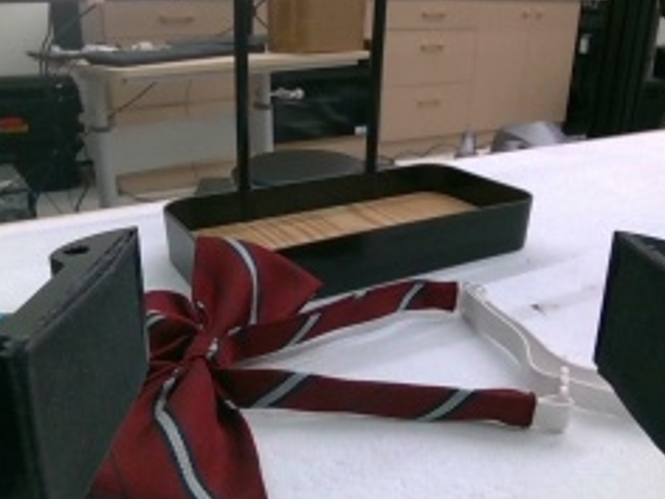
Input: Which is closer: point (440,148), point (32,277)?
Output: point (32,277)
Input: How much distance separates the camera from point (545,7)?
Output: about 3232 mm
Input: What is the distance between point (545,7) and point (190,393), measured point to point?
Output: about 3515 mm
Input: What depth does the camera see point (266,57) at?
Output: about 1585 mm
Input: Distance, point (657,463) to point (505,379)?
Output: about 58 mm
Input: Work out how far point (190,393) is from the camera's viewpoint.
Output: about 198 mm
